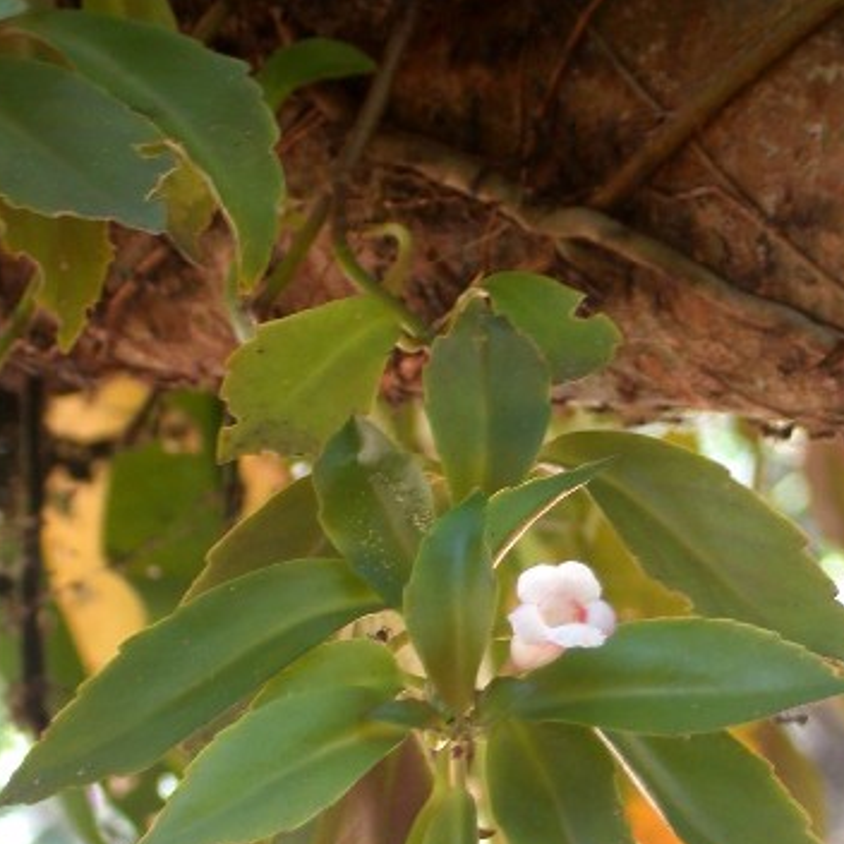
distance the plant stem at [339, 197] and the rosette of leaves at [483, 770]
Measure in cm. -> 14.5 cm
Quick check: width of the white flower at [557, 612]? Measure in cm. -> 1.8 cm
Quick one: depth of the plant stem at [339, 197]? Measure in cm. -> 55.8 cm
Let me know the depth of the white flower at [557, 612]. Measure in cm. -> 45.2 cm
